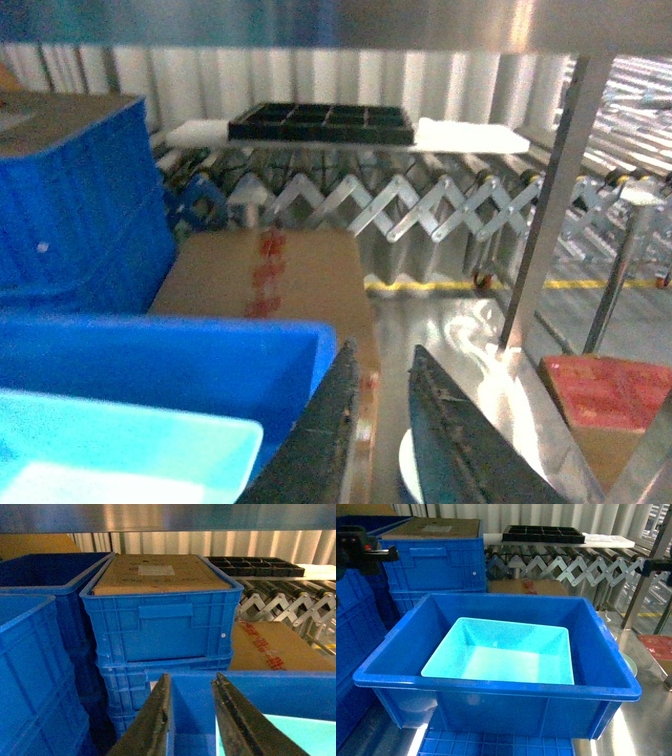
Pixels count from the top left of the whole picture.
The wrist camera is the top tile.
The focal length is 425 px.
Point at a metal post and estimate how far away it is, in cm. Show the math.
Location: (546, 200)
Opposite edges: (540, 193), (569, 202)
Apparent size = sqrt((569 - 540)^2 + (202 - 193)^2) = 30 px
True size: about 5.1 cm
Depth = focal length * true size / apparent size = 425 * 5.1 / 30 = 72.2 cm
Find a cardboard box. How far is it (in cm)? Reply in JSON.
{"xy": [274, 277], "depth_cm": 82.3}
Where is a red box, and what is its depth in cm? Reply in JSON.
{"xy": [610, 390], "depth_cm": 88.3}
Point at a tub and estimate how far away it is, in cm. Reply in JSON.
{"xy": [116, 453], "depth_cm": 42.9}
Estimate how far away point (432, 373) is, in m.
0.087
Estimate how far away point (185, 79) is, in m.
1.472
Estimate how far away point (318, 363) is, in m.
0.374
